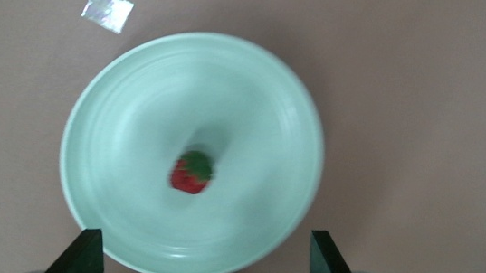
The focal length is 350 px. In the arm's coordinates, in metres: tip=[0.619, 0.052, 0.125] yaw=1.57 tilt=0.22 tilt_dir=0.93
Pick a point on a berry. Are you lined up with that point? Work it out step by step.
Berry: pixel (193, 171)
Where the gripper would land: (191, 154)
Error right in the picture ~ 0.000 m
Error up in the picture ~ -0.008 m
Picture right, in the arm's axes = (cos(yaw), sin(yaw)) = (cos(1.57), sin(1.57)) = (0.001, 1.000)
Picture up, in the arm's axes = (-sin(yaw), cos(yaw)) = (-1.000, 0.001)
Move = error right * picture right + error up * picture up = 0.000 * (0.001, 1.000) + (-0.008) * (-1.000, 0.001) = (0.008, 0.000) m
Target = tip + move = (0.619, 0.052) + (0.008, 0.000) = (0.627, 0.052) m
Length of the move = sqrt(0.008**2 + 0.000**2) = 0.008 m
Lined up (within 0.02 m)? 0.008 < 0.02, so yes
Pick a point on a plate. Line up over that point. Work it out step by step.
Plate: pixel (119, 110)
Where the gripper would land: (191, 154)
Error right in the picture ~ -0.053 m
Error up in the picture ~ 0.036 m
Picture right, in the arm's axes = (cos(yaw), sin(yaw)) = (cos(1.57), sin(1.57)) = (0.001, 1.000)
Picture up, in the arm's axes = (-sin(yaw), cos(yaw)) = (-1.000, 0.001)
Move = error right * picture right + error up * picture up = -0.053 * (0.001, 1.000) + 0.036 * (-1.000, 0.001) = (-0.036, -0.053) m
Target = tip + move = (0.619, 0.052) + (-0.036, -0.053) = (0.583, -0.001) m
Length of the move = sqrt((-0.036)**2 + (-0.053)**2) = 0.064 m
Lined up before moving (within 0.02 m)? 0.064 >= 0.02, so no
